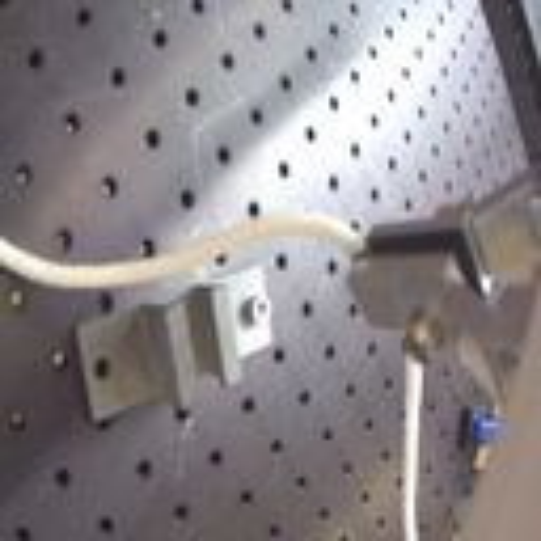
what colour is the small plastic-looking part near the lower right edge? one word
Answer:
Blue
For this image, is the fixture near column 183, row 352 less than 0.067 m away from the camera?
Answer:
No.
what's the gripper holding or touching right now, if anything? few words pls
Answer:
A cable
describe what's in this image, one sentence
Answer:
A wrist-camera view of a perforated metal table with a grey bracket fixed to it, a pale flexible line running across it, and metal gripper hardware at the right.
